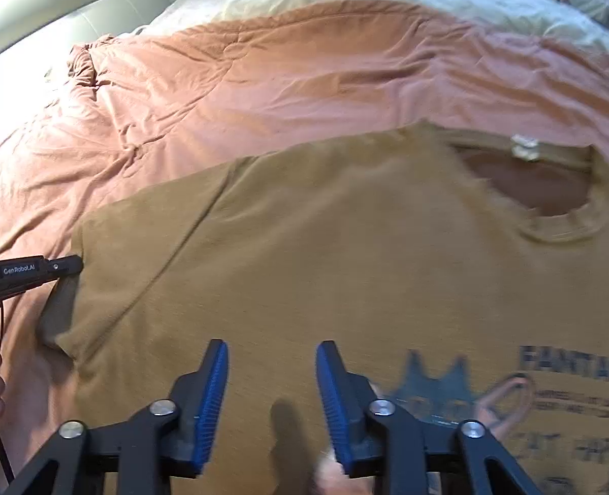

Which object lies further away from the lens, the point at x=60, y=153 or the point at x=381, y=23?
The point at x=381, y=23.
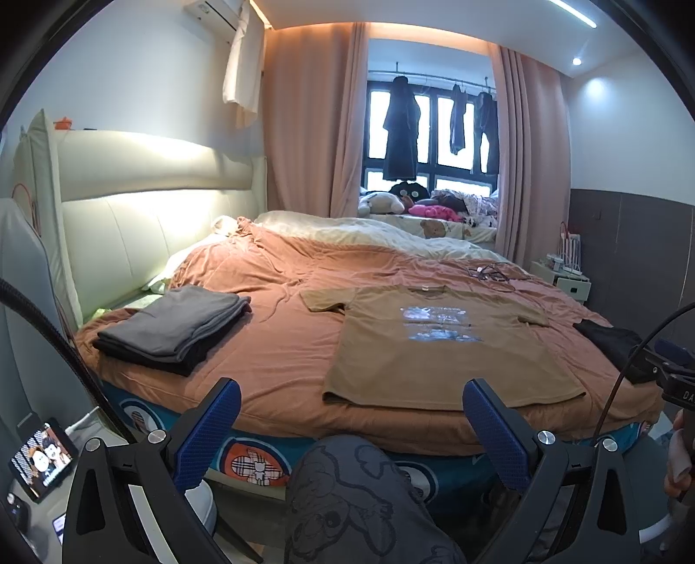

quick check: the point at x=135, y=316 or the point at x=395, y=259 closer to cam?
The point at x=135, y=316.
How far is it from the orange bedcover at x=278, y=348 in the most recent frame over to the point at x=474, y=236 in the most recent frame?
1.843 m.
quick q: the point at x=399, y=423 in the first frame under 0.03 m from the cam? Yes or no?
No.
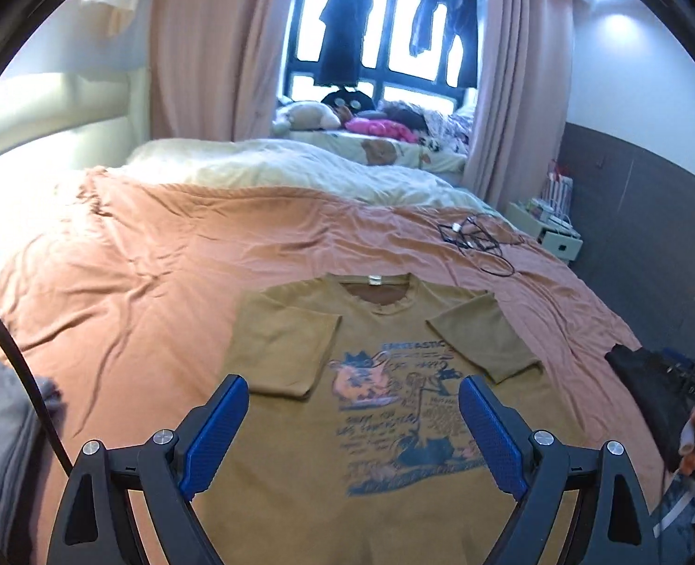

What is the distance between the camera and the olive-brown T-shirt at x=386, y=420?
0.327 m.
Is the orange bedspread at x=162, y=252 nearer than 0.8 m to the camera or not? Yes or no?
Yes.
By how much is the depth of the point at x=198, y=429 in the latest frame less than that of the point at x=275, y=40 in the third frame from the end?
0.493 m.
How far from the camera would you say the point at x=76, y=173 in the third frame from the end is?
0.379 m.
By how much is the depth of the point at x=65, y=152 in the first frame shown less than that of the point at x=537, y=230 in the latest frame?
0.882 m.
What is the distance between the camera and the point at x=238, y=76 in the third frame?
1.030 m.
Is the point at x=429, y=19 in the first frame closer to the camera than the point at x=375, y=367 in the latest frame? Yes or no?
No.
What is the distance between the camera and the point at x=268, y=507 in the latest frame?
0.216 m.
